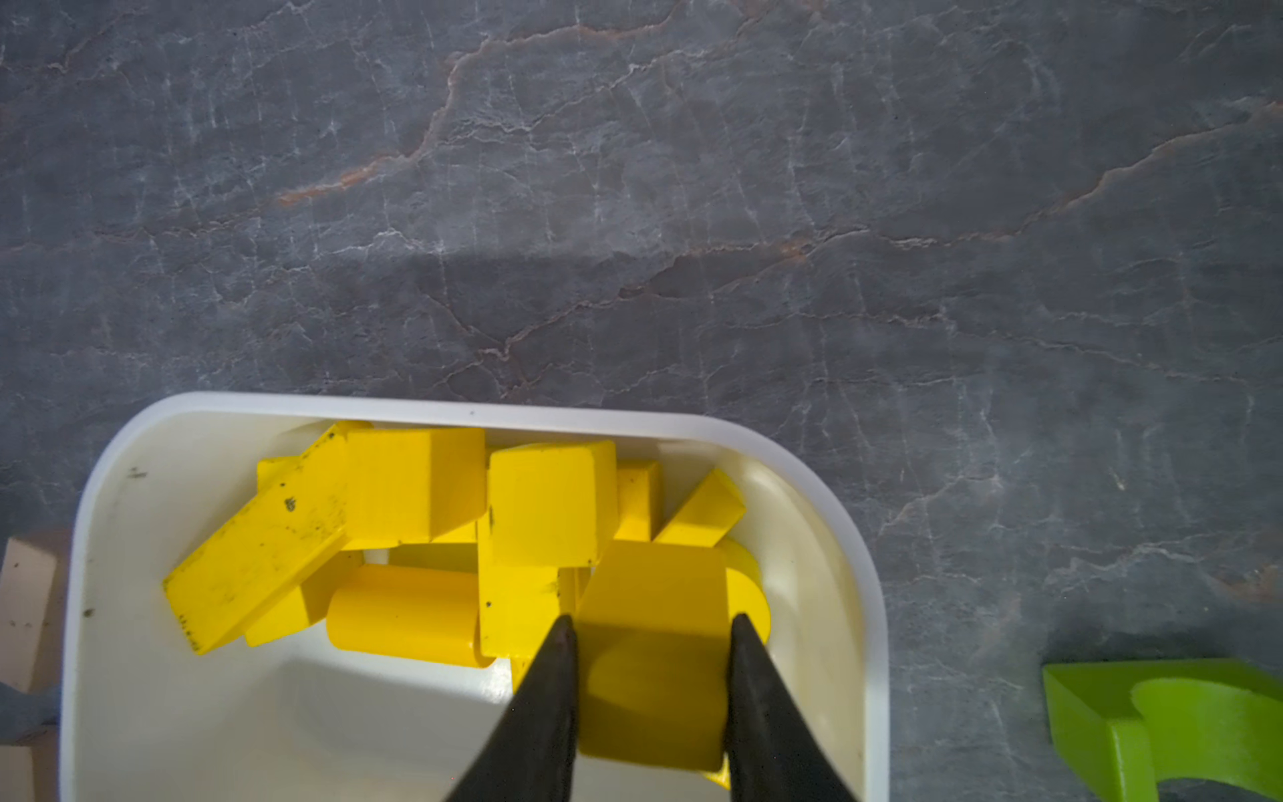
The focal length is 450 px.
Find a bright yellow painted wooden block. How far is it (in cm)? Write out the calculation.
Pixel: (554, 491)
Endpoints: (551, 444), (556, 566)
Span in pixels = sqrt((556 - 551)^2 + (566 - 444)^2) = 122 px
True span ≈ 3.1 cm
Depth = focal length * true span / span in pixels = 450 * 3.1 / 122 = 11.4 cm
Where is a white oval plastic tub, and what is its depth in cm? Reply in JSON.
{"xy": [287, 720], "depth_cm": 19.7}
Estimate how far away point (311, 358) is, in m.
0.206
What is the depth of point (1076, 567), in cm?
15.6
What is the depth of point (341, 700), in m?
0.198
